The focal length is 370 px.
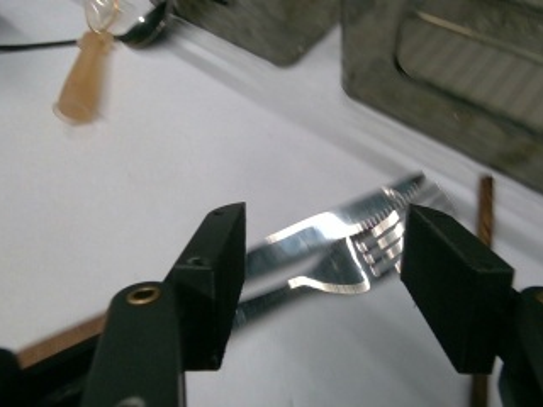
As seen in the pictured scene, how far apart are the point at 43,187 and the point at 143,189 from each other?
64mm

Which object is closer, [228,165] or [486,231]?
[486,231]

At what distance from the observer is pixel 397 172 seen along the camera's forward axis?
180 mm

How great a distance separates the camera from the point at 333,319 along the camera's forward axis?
0.15 m

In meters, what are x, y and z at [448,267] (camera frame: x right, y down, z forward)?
(0.038, 0.014, 0.077)

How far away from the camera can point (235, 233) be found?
0.09 meters

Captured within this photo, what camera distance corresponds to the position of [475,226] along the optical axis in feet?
0.52

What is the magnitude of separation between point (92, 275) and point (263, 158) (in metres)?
0.10

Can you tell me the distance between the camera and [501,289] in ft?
0.22

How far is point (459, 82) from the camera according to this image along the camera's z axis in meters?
0.15

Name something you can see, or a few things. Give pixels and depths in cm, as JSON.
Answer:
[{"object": "knife", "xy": [328, 223], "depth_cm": 17.2}, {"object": "fork", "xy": [353, 255], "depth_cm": 16.2}, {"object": "thin brown stick", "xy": [484, 204], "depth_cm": 16.3}]

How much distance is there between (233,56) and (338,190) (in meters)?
0.12

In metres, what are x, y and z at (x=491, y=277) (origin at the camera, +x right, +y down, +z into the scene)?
(0.041, 0.014, 0.067)

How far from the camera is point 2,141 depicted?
24.6cm

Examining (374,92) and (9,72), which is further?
(9,72)

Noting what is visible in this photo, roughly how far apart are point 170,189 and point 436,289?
152 mm

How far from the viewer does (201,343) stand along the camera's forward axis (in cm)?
7.2
